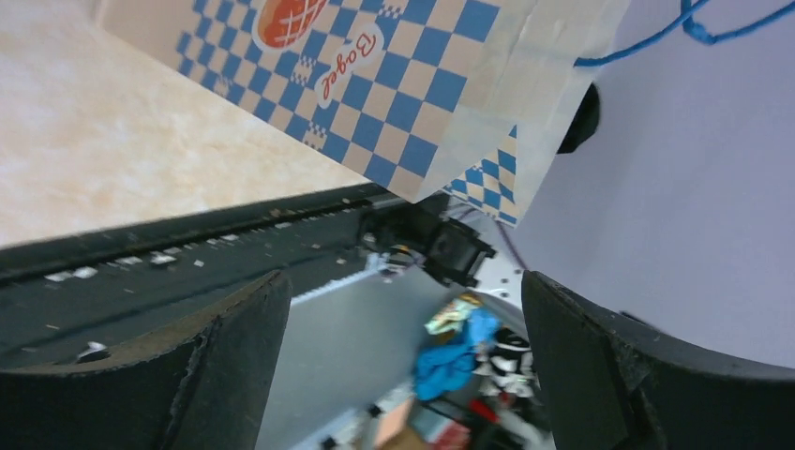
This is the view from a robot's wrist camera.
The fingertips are 28.6 centimeters off the tabletop.
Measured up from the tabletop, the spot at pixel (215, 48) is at 13.0 centimeters.
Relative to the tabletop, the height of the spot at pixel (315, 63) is 20.6 centimeters.
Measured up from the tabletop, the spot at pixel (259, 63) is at 16.9 centimeters.
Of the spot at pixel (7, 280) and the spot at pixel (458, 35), the spot at pixel (458, 35) is higher.
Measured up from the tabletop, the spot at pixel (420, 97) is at 26.5 centimeters.
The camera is 36.0 centimeters above the tabletop.
